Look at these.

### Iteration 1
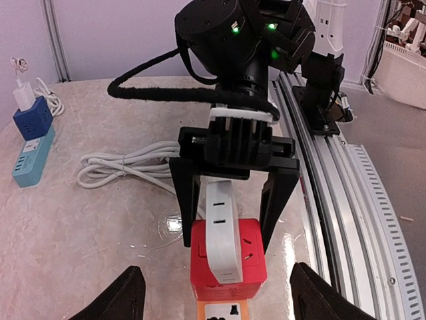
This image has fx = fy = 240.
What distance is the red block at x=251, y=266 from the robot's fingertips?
8.3cm
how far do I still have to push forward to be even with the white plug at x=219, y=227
3.8cm

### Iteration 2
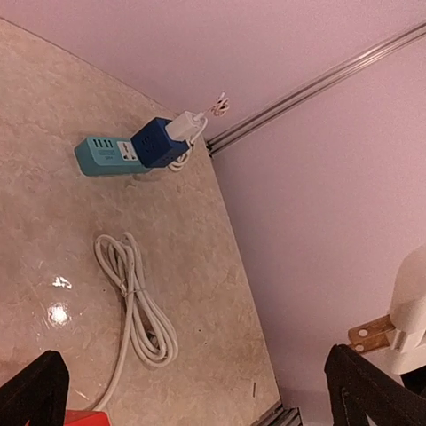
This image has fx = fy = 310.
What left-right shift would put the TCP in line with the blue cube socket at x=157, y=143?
left: 5.2cm

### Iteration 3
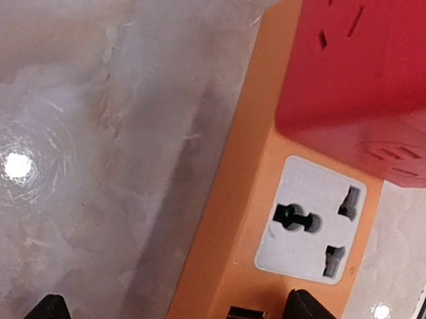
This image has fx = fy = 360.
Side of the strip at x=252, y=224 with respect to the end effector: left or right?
right

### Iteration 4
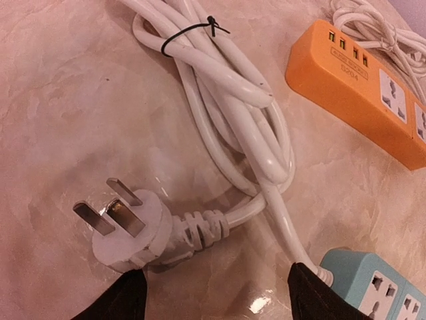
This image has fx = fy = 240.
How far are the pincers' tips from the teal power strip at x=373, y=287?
8.7cm
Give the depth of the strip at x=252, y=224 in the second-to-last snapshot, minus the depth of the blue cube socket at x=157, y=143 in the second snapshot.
-38.0cm
